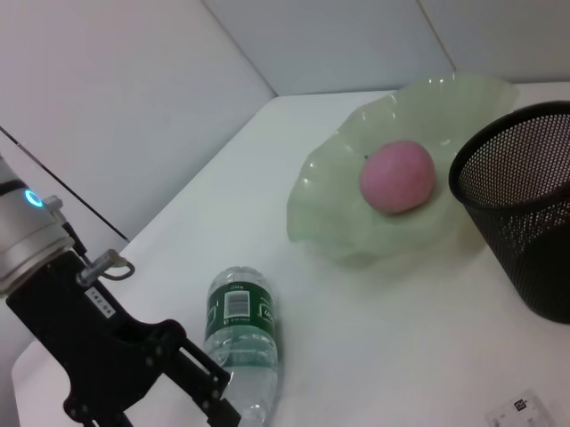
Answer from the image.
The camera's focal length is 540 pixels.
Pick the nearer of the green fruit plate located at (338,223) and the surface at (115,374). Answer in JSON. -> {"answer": "surface at (115,374)"}
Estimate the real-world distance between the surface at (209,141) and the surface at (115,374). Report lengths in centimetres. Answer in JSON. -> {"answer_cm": 63.5}
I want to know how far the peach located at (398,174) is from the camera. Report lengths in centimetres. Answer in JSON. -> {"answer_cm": 45.1}
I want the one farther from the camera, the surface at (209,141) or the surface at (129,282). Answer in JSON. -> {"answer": "surface at (209,141)"}
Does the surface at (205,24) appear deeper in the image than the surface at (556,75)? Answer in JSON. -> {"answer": true}
